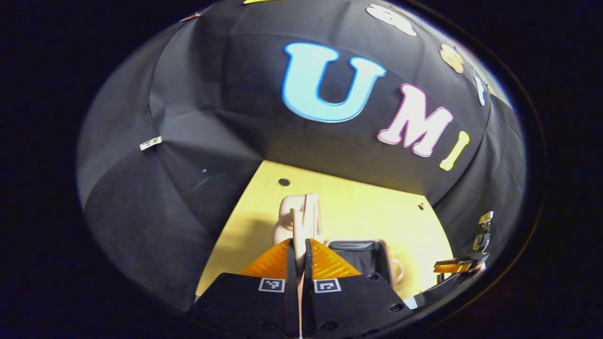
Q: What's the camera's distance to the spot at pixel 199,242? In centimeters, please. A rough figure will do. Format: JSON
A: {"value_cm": 47}
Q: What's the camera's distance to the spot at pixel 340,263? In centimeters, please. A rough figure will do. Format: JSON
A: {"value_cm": 9}
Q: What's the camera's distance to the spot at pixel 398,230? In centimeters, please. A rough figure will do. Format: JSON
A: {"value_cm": 60}
